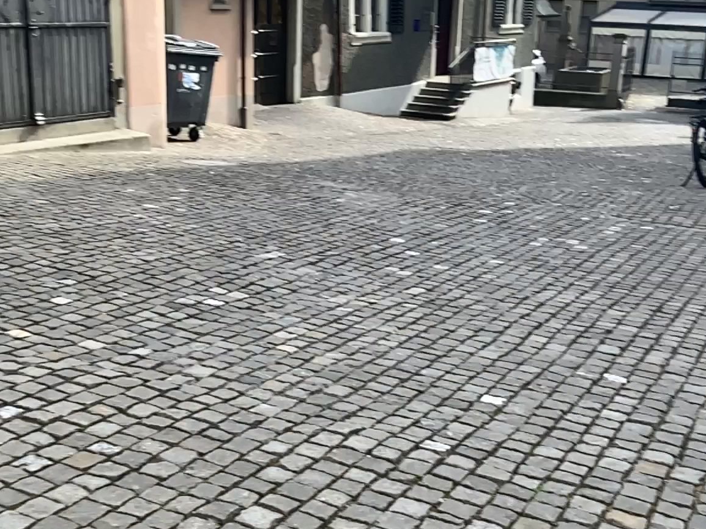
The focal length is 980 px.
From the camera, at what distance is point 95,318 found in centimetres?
455

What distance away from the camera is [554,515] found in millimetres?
2945

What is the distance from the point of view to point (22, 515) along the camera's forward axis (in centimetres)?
268

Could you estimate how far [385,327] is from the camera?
4.78 metres

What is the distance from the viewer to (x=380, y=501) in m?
2.94

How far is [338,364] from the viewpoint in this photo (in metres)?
4.18

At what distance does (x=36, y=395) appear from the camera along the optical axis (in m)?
3.55

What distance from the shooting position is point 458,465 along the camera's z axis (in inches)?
128

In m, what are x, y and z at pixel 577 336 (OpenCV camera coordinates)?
(1.12, 0.36, 4.88)

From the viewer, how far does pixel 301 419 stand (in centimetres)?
353

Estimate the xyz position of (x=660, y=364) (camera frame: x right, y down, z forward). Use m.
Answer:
(1.43, 0.46, 4.54)

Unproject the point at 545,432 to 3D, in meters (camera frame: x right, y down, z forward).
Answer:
(0.72, 0.63, 3.61)
